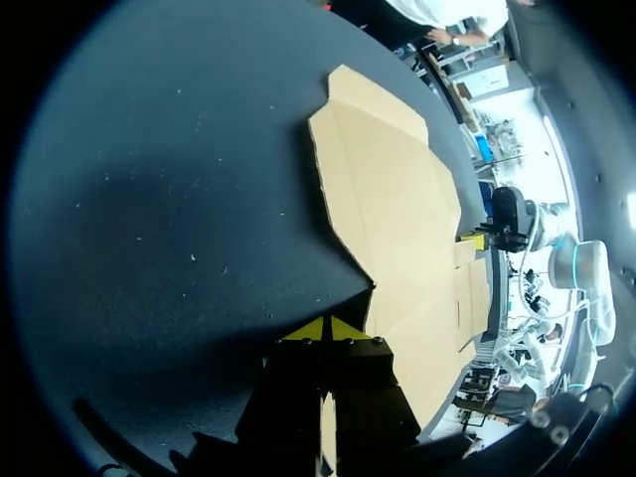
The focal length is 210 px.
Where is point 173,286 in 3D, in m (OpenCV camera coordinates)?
(-0.059, 0.016, 0.063)

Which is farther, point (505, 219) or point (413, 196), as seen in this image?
point (505, 219)

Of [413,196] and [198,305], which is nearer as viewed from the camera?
[198,305]

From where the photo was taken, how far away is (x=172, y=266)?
64 millimetres

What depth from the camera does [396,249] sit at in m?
0.154

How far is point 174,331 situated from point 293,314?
0.183 feet

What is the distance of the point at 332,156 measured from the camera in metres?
0.118

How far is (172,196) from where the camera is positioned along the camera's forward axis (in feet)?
0.215

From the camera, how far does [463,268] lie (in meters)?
0.270

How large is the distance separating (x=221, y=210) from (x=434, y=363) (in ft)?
0.836

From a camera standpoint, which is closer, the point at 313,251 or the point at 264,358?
the point at 264,358

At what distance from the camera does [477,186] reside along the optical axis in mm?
549

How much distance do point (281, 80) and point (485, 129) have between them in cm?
486.9

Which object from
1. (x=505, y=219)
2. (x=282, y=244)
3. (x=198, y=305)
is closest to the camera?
(x=198, y=305)

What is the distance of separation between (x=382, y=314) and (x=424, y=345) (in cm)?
9.0

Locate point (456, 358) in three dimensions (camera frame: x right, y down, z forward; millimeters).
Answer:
(201, 175, 244)

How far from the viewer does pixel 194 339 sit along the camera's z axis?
6.5 centimetres

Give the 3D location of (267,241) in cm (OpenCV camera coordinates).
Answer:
(-2.7, -0.2, 9.2)

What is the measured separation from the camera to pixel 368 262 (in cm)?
13.0

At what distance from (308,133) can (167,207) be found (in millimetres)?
89

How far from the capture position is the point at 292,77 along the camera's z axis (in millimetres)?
111

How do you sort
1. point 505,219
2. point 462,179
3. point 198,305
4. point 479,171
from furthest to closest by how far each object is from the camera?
point 479,171
point 462,179
point 505,219
point 198,305
